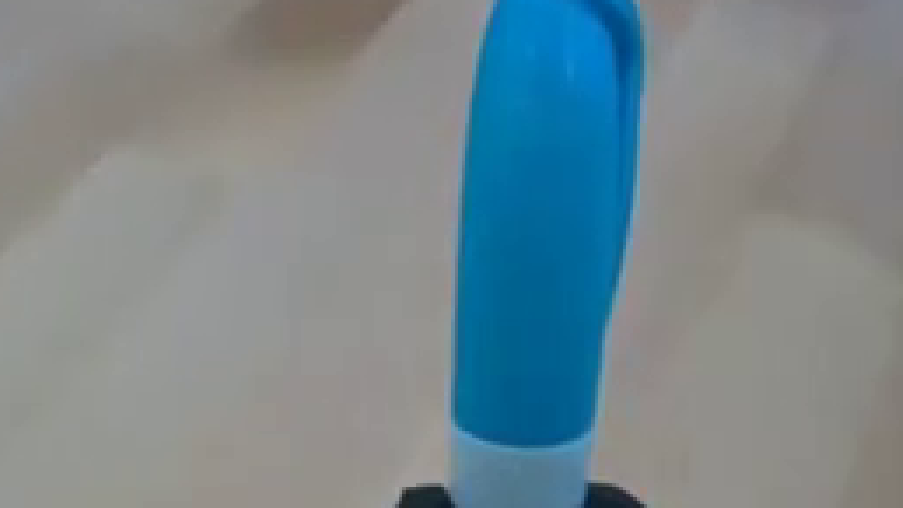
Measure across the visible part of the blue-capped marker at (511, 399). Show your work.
True size ≈ 1.2 cm
Endpoints: (454, 393), (596, 409)
Size in pixels = √((596 - 454)² + (409 - 393)²) = 143 px
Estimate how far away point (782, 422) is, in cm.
28.0
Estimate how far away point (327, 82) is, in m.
0.378
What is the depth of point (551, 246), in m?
0.088
